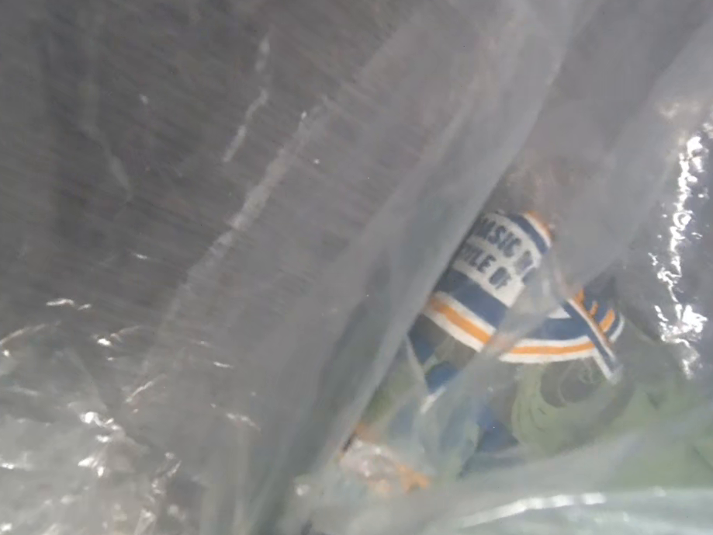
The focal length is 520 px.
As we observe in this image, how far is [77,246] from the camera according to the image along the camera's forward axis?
0.377 ft

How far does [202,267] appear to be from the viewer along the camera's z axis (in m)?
0.135

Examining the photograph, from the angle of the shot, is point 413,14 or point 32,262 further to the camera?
point 413,14

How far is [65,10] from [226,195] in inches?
2.10

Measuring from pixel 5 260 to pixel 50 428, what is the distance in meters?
0.041

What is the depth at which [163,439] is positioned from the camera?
0.452 ft

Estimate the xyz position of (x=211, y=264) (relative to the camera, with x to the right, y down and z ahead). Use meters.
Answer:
(-0.040, -0.001, 0.136)

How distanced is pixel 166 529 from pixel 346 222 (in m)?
0.100

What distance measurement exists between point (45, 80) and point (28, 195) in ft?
0.077

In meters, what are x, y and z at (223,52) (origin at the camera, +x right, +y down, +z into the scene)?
(-0.034, -0.050, 0.127)

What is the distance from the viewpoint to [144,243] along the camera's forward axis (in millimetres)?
124

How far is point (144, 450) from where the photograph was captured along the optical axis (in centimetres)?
13.5

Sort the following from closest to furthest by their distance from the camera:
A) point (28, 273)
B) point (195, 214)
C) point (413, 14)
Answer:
point (28, 273), point (195, 214), point (413, 14)

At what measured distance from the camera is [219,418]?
0.147 meters

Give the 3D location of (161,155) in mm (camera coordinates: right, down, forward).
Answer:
(-48, -26, 123)

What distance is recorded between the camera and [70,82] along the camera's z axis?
4.23 inches

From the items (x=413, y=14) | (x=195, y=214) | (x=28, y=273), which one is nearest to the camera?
(x=28, y=273)

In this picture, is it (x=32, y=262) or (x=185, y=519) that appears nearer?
(x=32, y=262)

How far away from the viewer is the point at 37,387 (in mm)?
115

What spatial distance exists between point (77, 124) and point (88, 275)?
0.033 meters

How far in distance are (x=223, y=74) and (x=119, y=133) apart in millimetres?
30

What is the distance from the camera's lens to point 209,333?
0.140 meters
